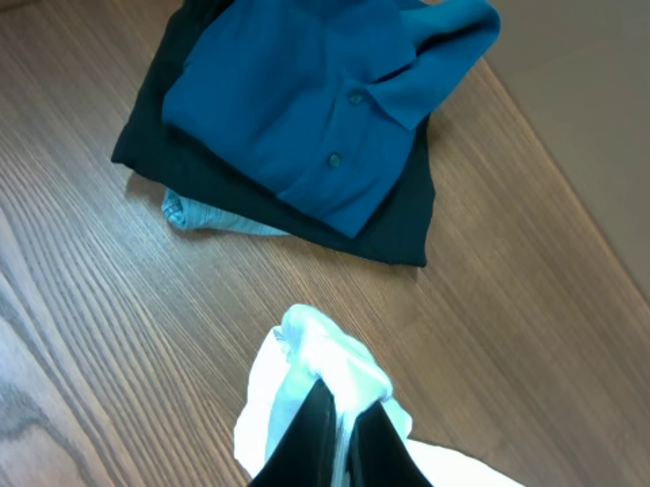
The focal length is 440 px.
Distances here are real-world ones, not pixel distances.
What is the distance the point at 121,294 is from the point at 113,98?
0.191 meters

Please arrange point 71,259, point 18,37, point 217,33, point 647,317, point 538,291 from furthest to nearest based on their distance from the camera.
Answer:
point 647,317 → point 538,291 → point 18,37 → point 71,259 → point 217,33

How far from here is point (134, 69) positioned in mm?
445

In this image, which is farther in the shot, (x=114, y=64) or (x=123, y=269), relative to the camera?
(x=114, y=64)

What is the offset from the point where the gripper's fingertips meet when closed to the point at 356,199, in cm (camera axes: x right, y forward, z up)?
(2.5, 29.0, 7.2)

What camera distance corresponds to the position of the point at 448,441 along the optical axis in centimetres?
44.8

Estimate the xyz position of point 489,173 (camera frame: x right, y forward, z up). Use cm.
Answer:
(20.3, 53.2, 8.6)

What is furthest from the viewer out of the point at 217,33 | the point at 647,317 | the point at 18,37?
the point at 647,317

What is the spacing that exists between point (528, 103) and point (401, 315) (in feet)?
1.083

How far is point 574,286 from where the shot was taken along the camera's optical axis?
0.529 metres

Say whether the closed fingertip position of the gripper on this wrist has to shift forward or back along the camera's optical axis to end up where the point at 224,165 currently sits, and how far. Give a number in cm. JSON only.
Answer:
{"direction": "forward", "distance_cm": 27.7}

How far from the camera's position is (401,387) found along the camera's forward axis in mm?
447

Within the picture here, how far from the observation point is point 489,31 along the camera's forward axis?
38.9cm

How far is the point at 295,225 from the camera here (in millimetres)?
408

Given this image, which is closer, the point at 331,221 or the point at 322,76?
the point at 322,76

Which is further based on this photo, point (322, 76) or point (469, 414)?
point (469, 414)

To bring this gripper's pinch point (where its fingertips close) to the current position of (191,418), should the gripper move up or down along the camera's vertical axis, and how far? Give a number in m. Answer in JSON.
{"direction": "down", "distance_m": 0.121}

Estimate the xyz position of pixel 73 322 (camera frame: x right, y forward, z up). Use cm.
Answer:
(-21.5, 38.6, -6.8)

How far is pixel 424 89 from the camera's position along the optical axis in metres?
0.390

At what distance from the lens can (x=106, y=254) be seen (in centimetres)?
40.3

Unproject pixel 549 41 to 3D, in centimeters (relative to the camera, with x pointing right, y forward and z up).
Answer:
(26.0, 49.4, 23.5)

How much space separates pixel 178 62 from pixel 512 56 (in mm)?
410

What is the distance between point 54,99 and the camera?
42.0 centimetres

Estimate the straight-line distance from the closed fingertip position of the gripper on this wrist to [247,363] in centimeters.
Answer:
33.8

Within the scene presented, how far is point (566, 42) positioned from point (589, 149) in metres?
0.129

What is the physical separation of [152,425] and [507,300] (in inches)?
15.33

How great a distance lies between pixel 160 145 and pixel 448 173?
32.1 centimetres
